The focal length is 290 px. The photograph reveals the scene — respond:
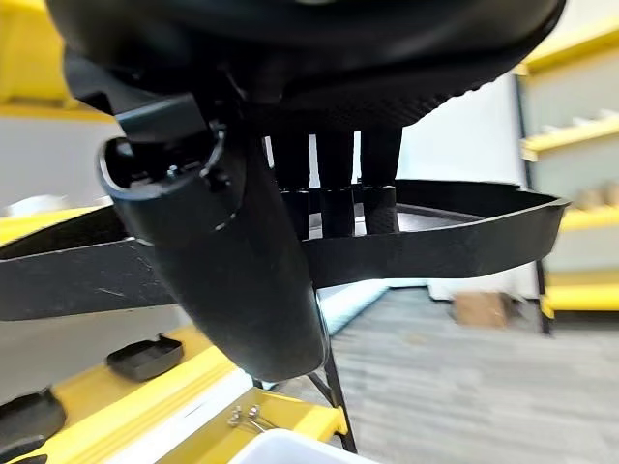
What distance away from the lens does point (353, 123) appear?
8.2 cm

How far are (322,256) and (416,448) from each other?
1219 mm

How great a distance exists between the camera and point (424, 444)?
40.54 inches

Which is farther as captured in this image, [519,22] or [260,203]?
[260,203]

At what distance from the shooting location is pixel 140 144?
0.062m

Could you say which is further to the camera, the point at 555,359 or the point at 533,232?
the point at 555,359

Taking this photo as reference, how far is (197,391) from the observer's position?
60.3cm

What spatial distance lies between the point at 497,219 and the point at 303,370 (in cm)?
8.4

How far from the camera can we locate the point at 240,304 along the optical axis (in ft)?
0.264

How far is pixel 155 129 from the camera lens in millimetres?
60

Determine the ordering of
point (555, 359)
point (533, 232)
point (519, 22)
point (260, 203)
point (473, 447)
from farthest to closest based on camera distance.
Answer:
point (555, 359)
point (473, 447)
point (533, 232)
point (260, 203)
point (519, 22)

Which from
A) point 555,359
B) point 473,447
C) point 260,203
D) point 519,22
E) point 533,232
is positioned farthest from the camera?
point 555,359

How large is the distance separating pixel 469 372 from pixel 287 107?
5.266 feet

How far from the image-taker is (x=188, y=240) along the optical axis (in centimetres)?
6.6

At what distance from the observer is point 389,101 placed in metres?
0.068

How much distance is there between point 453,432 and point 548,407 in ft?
1.154

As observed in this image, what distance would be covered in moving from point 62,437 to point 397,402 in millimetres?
1184

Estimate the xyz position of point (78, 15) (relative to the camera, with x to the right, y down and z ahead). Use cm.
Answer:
(-3.6, -3.5, 4.5)

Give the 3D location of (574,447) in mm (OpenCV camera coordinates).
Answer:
(794, 620, 855)

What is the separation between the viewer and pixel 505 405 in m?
1.101

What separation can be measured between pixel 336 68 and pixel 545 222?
9.5 cm

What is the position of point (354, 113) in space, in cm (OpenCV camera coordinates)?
(1.2, -3.3, 7.6)

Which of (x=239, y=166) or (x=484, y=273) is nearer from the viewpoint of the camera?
(x=239, y=166)
